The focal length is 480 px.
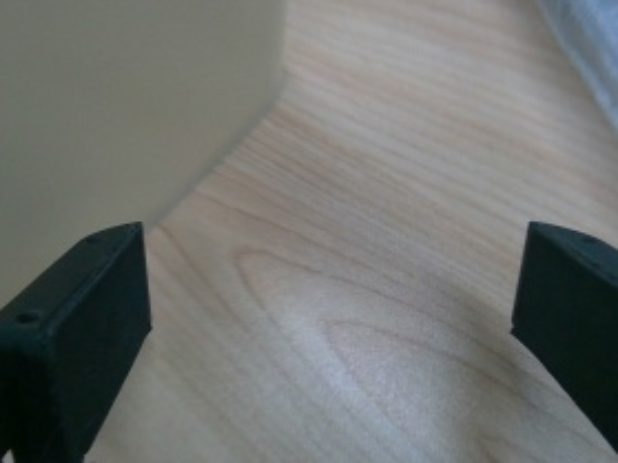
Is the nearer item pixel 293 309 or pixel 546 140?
pixel 293 309

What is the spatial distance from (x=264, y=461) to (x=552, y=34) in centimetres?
16.5

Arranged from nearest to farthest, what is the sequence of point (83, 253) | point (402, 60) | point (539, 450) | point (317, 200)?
point (83, 253) → point (539, 450) → point (317, 200) → point (402, 60)

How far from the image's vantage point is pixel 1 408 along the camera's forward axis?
60 mm

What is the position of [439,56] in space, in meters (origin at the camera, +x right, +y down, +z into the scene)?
(0.044, -0.059, 0.162)

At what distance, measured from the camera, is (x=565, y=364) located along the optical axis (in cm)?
8.2

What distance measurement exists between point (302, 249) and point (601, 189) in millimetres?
86

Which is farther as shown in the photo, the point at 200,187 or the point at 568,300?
the point at 200,187

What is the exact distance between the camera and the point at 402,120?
5.78 inches

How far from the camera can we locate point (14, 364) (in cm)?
6.0

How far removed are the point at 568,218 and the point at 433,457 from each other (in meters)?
0.073

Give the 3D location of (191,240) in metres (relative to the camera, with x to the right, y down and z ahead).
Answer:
(-0.030, 0.002, 0.124)

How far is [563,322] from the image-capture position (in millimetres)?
82

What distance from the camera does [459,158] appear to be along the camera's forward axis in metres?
0.140

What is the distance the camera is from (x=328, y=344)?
4.40 inches

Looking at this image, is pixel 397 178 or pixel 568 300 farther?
pixel 397 178

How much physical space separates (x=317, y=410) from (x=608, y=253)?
0.063 meters

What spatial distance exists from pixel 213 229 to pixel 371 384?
55mm

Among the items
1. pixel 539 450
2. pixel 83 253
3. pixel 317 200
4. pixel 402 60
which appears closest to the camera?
pixel 83 253

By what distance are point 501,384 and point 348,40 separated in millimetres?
118

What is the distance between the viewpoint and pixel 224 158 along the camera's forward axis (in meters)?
0.137

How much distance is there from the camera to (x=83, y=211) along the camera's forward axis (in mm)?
100

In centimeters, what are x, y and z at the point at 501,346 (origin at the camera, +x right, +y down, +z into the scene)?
(4.4, 2.6, 11.3)
